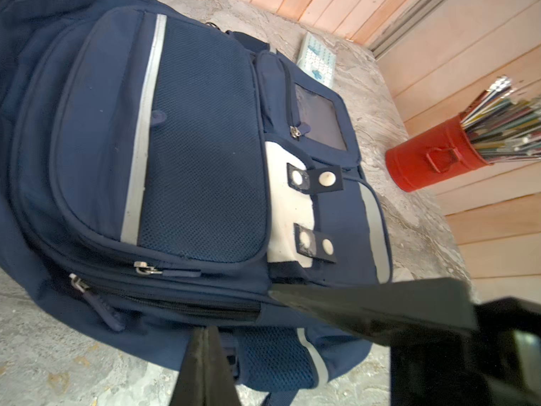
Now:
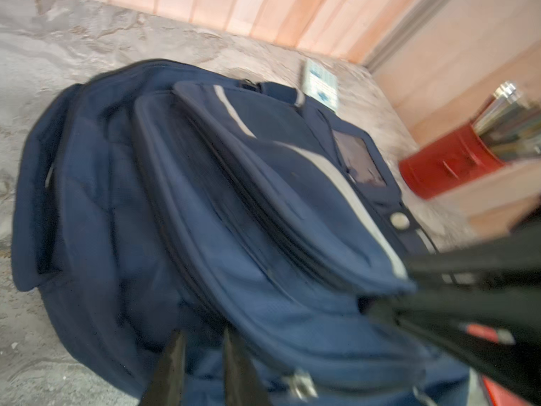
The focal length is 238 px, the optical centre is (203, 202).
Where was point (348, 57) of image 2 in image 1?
[354, 37]
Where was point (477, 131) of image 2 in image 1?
[463, 125]
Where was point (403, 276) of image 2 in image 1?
moved
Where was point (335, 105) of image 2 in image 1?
[328, 85]
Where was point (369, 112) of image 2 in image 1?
[365, 98]
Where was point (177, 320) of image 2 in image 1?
moved
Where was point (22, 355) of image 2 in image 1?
out of view
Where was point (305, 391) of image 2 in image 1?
moved
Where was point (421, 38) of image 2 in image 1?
[431, 23]
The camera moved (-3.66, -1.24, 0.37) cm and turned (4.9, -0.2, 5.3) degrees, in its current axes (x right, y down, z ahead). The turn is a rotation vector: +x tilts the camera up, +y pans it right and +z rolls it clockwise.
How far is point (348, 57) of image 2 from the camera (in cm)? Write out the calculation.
Match in image 1: (354, 37)
Lens distortion: small, but non-square pixels can throw off triangulation
Estimated depth ≈ 65.8 cm
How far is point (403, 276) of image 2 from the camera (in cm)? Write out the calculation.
Match in image 1: it moved, so can't triangulate
Estimated depth ≈ 9.6 cm
